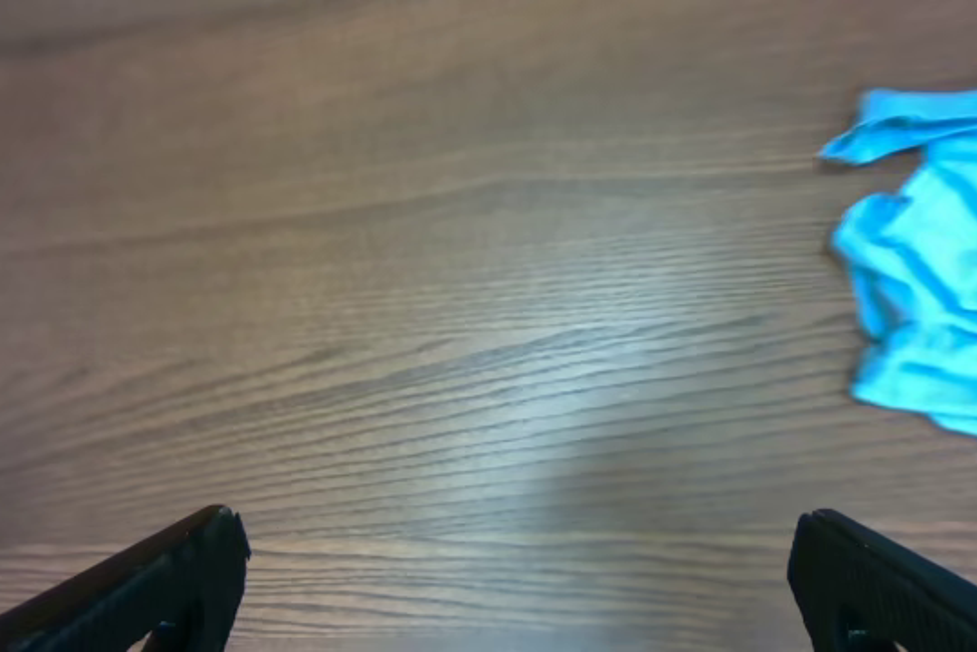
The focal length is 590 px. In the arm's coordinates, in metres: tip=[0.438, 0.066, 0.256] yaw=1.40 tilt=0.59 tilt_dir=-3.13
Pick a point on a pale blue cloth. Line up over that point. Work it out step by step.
Pale blue cloth: pixel (970, 250)
Where the gripper would land: (570, 445)
Gap right in the image ≈ 0.224 m
Gap up in the image ≈ 0.111 m
Image right, in the arm's axes = (cos(yaw), sin(yaw)) = (cos(1.40), sin(1.40)) = (0.170, 0.985)
Image up, in the arm's axes = (-sin(yaw), cos(yaw)) = (-0.985, 0.170)
Move = gap right · image right + gap up · image up = 0.224 · (0.170, 0.985) + 0.111 · (-0.985, 0.170) = (-0.071, 0.240) m
Target = tip + move = (0.438, 0.066) + (-0.071, 0.240) = (0.367, 0.306) m
Length of the move = √((-0.071)² + 0.240²) = 0.250 m
Lined up before moving (within 0.02 m)? 0.250 ≥ 0.02, so no
